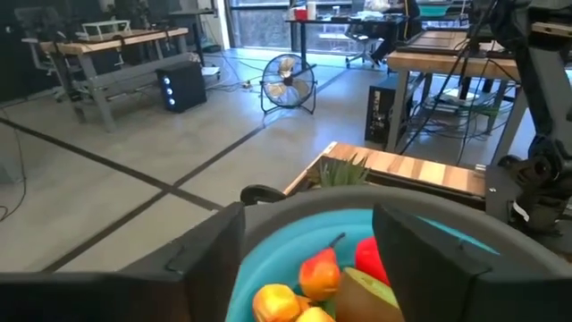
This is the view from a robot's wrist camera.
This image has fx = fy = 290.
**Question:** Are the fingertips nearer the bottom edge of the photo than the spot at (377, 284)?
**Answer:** No.

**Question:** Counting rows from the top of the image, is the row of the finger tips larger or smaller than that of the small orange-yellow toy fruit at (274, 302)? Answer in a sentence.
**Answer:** The row number is smaller for the finger tips.

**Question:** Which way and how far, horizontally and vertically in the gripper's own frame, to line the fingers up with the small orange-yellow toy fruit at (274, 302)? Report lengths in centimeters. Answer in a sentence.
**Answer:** The alignment correction needed for the small orange-yellow toy fruit at (274, 302) in gripper coordinates is 1.8 centimeters left and 7.6 centimeters down.

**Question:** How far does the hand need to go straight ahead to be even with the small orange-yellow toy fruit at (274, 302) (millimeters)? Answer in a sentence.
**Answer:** Depth-wise, along the approach, the small orange-yellow toy fruit at (274, 302) lies in front of the fingers by 32 millimeters.

